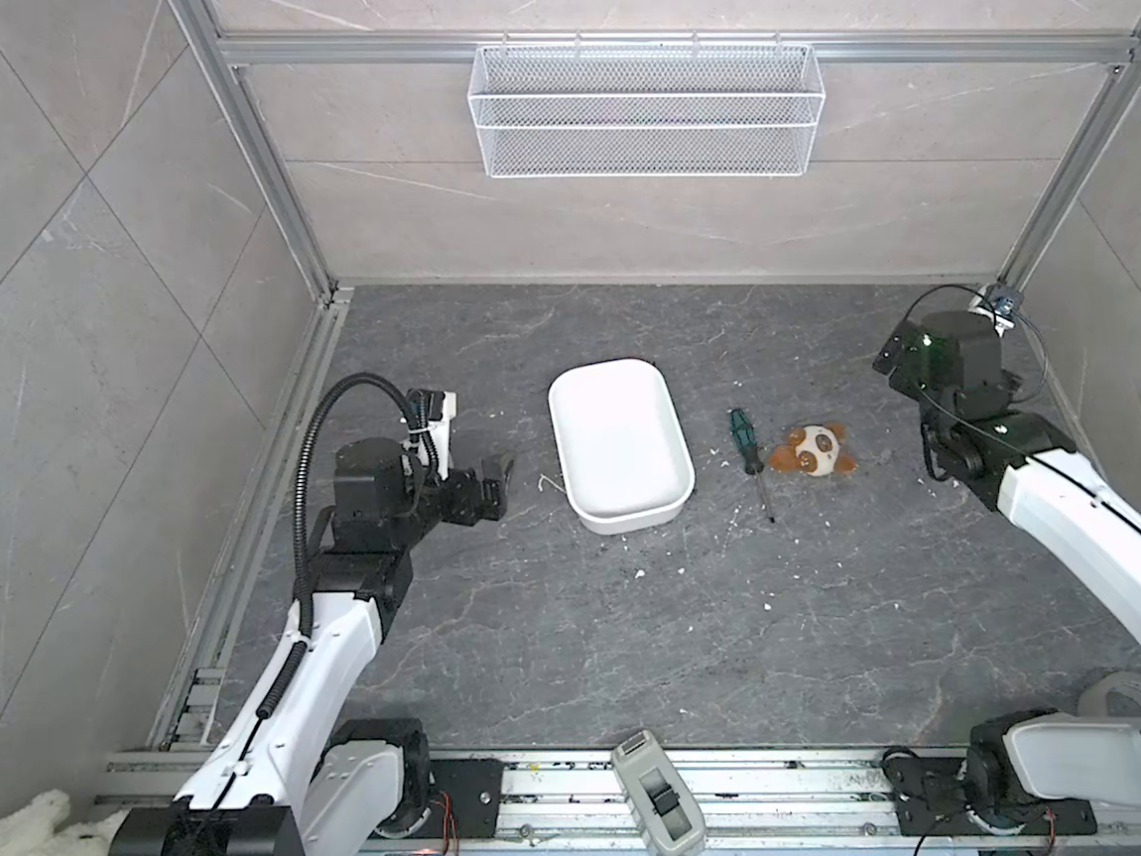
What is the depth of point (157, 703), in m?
0.86
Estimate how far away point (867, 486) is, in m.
0.98
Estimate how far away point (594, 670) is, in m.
0.84
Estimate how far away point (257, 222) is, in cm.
107.0
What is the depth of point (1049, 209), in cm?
113.2
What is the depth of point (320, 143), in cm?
105.5
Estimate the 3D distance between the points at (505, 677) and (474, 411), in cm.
38.0
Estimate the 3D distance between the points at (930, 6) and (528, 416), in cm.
76.3
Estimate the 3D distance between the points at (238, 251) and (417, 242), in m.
0.27
